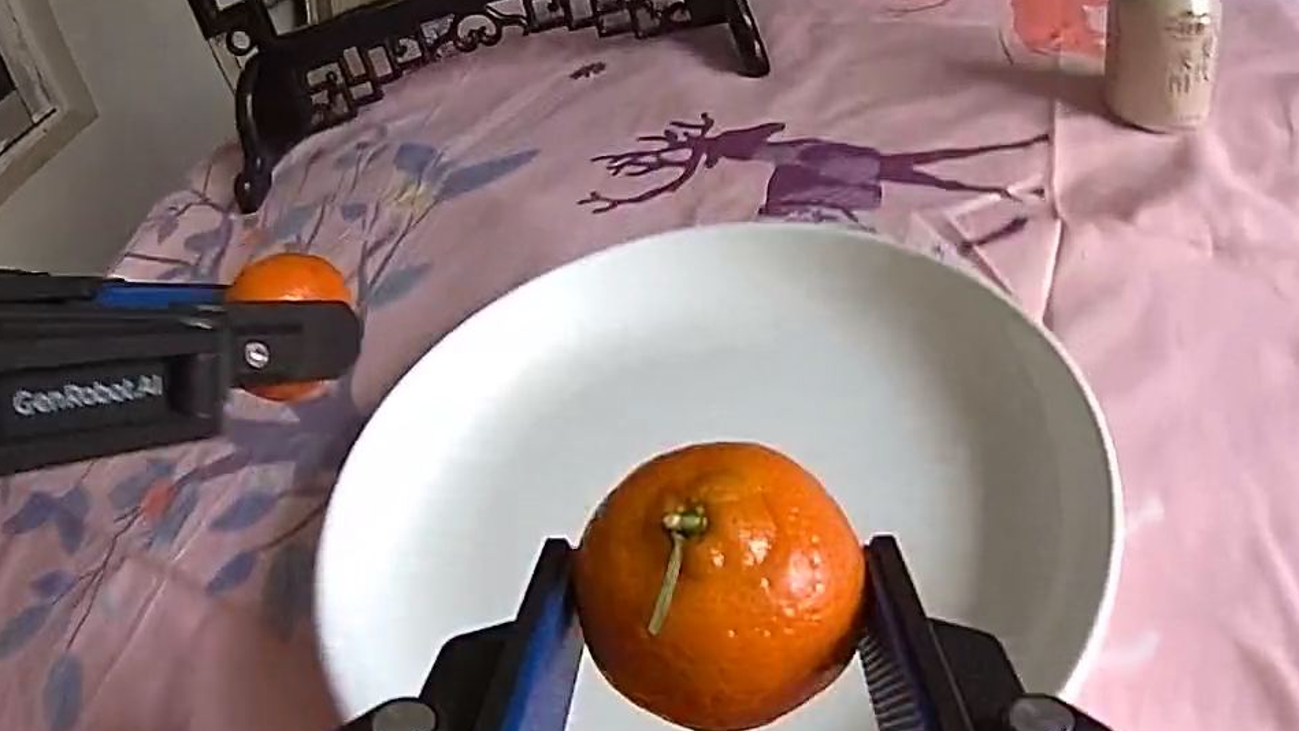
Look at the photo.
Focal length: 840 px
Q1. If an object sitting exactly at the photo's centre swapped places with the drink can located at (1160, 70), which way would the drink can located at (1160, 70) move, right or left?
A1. left

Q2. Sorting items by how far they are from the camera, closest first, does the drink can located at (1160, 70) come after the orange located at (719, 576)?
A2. yes

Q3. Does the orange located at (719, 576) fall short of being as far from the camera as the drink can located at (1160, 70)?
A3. yes

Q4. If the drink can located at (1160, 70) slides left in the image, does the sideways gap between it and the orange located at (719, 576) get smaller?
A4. yes

